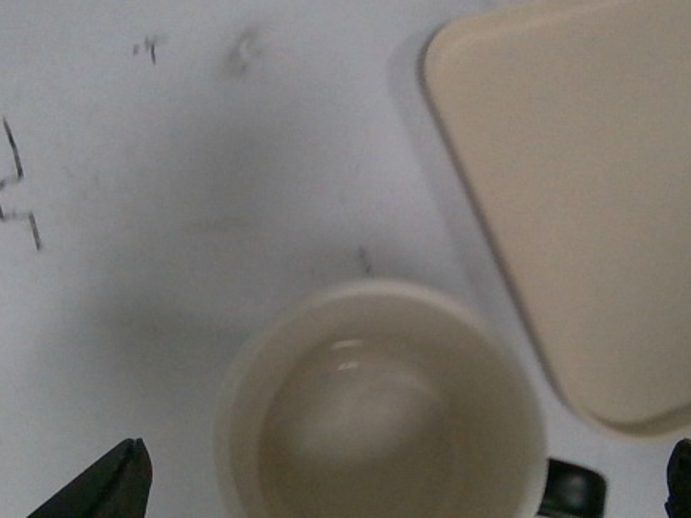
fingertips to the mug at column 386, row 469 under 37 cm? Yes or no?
Yes
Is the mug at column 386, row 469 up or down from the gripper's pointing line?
Down
